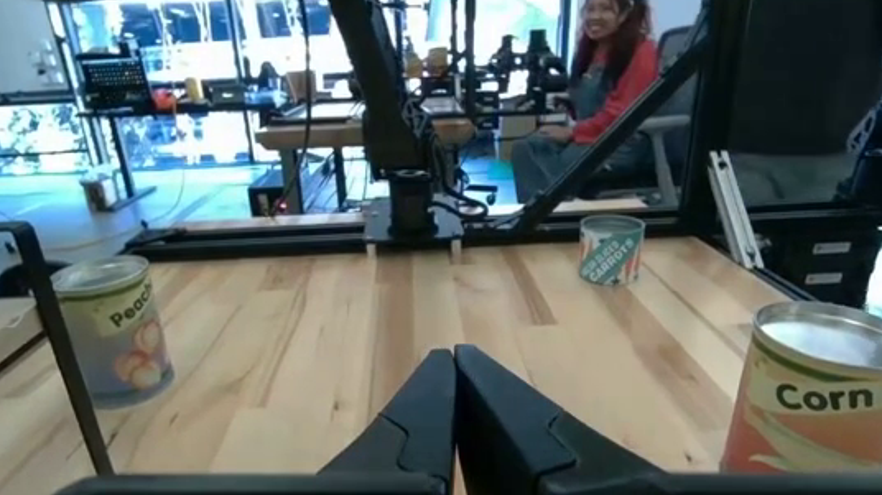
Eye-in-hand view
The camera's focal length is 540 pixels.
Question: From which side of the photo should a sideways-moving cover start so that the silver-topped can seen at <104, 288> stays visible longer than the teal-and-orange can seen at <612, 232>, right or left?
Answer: right

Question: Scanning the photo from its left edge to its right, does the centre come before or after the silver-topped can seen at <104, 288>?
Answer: after

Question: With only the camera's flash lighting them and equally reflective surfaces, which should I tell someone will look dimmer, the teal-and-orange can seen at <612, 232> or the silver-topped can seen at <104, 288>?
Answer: the teal-and-orange can

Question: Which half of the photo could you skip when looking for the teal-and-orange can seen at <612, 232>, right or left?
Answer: left

